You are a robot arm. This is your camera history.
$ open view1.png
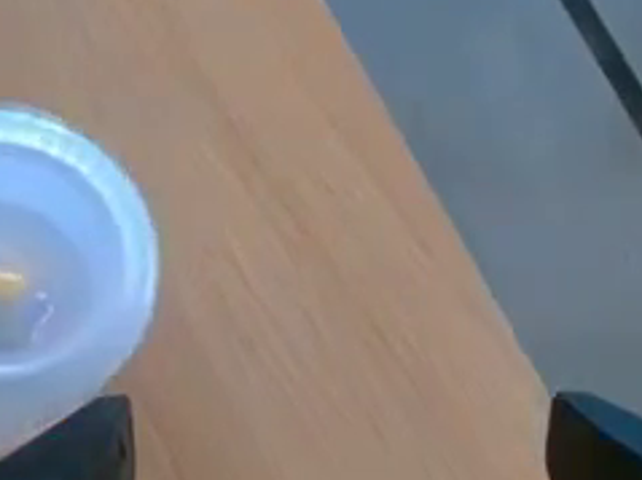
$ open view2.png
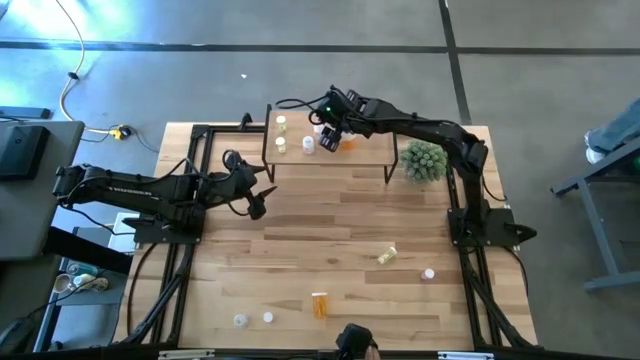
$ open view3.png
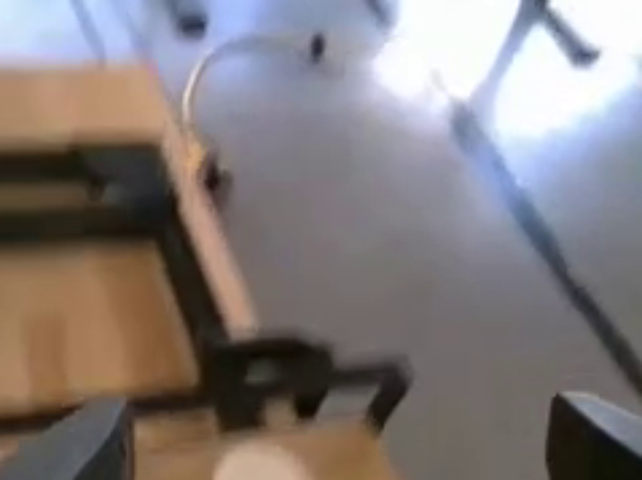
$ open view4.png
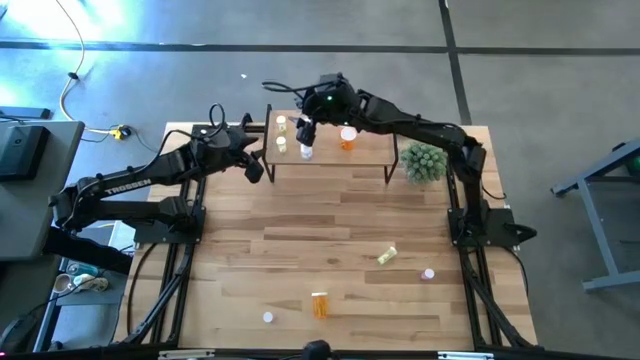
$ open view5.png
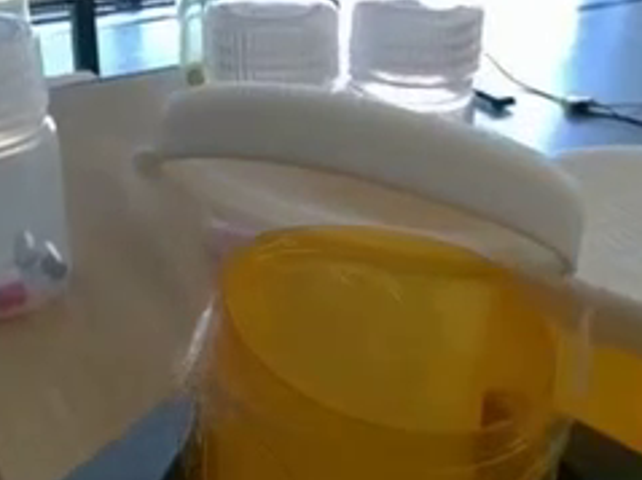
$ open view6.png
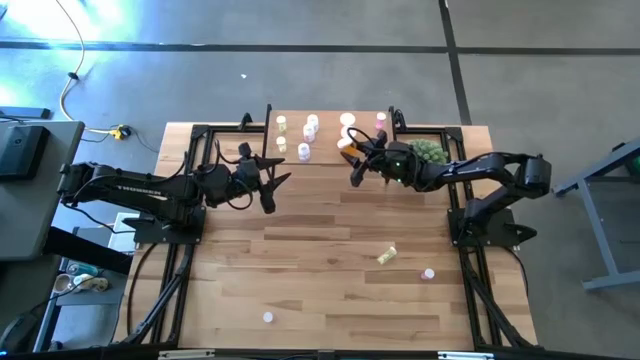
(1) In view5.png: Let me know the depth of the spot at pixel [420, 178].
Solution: Approximately 0.08m.
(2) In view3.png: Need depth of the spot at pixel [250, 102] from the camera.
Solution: Roughly 2.23m.
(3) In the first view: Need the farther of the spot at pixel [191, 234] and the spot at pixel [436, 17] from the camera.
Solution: Looks like the spot at pixel [436, 17].
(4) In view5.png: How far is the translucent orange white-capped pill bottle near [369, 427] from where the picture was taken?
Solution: Roughly 0.08m.
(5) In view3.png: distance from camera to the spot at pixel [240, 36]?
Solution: That's 2.44m.
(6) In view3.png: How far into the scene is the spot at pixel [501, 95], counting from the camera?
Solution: Maybe 2.67m.
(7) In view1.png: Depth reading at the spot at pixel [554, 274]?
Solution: 1.54m or so.
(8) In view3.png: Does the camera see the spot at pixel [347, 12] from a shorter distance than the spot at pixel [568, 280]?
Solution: No
